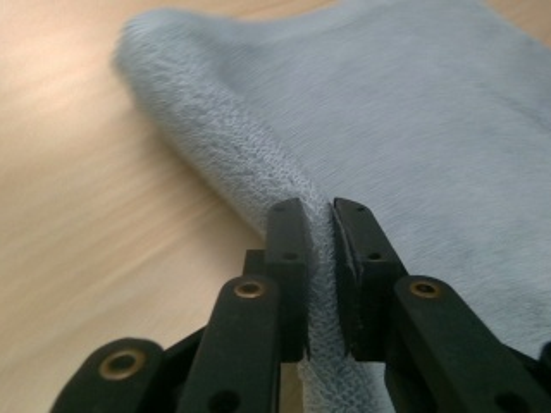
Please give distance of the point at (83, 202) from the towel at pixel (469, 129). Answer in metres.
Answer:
0.202 metres
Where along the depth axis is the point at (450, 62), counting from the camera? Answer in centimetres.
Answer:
25.0 centimetres
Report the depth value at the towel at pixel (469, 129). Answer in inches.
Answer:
8.4 inches
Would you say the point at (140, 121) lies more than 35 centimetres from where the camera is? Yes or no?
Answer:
no
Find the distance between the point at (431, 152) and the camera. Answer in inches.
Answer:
7.7 inches
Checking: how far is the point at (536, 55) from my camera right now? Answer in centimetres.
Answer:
28.1 centimetres
